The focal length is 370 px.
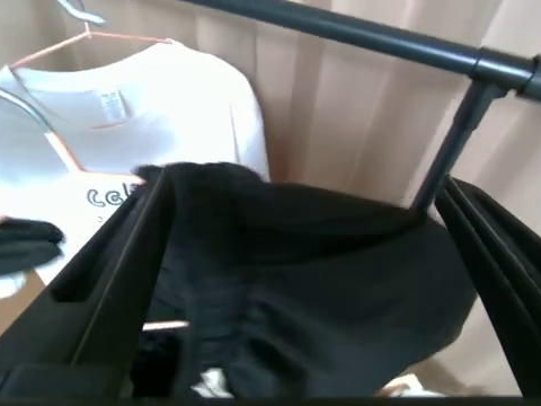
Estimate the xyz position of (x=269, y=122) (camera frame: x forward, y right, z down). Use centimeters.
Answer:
(70.0, 0.0, -15.6)

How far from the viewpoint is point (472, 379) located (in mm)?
916

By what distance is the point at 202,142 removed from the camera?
642mm

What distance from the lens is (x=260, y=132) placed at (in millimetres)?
632

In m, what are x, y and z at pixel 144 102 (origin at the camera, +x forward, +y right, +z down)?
(0.567, -0.195, -0.158)

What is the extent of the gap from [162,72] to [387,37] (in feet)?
1.225

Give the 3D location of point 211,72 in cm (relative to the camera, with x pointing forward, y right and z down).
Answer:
(56.9, -9.2, -20.5)

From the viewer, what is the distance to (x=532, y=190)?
49.4 cm

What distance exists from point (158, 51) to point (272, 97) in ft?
0.706

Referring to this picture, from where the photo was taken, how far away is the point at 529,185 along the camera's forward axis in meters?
0.492

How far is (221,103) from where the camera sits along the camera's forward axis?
0.600m

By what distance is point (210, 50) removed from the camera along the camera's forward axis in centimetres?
62.0

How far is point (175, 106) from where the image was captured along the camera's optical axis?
588mm

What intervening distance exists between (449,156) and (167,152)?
463mm

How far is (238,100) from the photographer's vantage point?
59.8 centimetres
